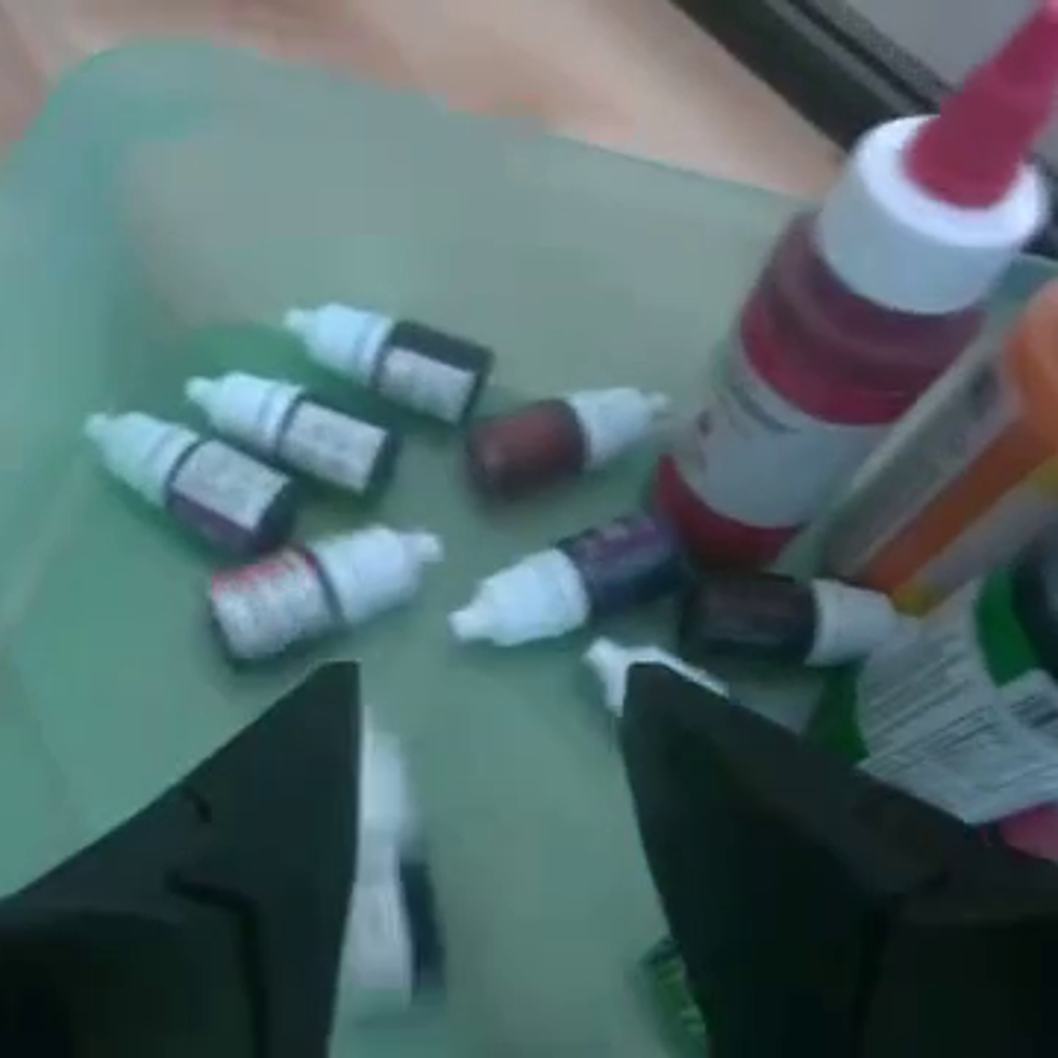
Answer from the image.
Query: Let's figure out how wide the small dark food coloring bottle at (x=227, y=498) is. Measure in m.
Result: About 0.017 m across.
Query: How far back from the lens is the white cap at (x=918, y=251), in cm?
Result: Roughly 13.4 cm from the viewpoint.
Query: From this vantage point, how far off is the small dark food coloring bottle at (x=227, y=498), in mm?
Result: The depth is 191 mm.
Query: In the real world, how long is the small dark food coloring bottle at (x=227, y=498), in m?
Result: close to 0.051 m
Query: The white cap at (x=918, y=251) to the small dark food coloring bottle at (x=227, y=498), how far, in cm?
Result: Looks like 12.6 cm.
